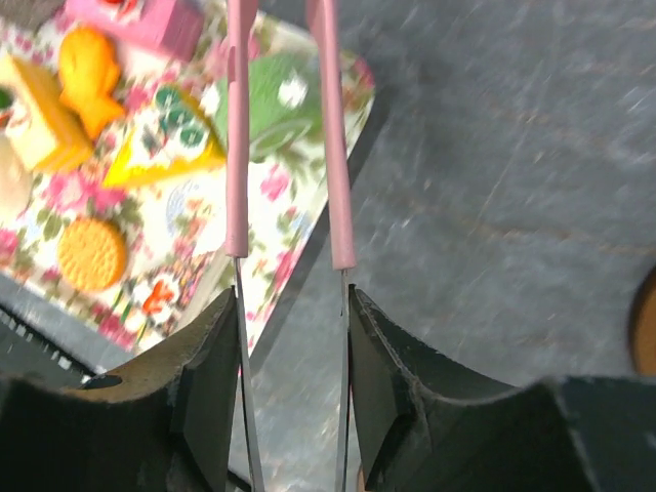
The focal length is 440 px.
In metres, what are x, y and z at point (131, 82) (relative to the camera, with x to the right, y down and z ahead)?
(-0.122, -0.101, 0.267)

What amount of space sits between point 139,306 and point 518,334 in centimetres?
20.9

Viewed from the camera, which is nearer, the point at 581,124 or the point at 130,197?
the point at 581,124

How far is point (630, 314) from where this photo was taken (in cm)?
23.7

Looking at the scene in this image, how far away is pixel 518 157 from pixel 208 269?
0.577 ft

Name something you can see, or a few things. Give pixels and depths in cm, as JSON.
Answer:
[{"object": "green roll", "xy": [277, 97], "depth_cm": 20.7}]

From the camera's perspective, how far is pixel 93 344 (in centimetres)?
29.3

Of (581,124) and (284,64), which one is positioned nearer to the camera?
(284,64)

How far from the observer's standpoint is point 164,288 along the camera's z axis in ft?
0.782

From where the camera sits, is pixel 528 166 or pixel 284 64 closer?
pixel 284 64

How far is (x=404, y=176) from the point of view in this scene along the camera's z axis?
24.9 centimetres

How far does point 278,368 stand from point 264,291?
1.94 inches

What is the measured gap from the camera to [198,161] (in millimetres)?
236

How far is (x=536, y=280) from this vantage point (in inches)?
9.56

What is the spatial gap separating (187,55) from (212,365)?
22.3 cm

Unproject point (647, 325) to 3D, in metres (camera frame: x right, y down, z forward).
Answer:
(0.157, 0.039, 0.227)

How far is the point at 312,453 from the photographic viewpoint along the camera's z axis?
0.273 metres

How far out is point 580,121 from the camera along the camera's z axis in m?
0.233
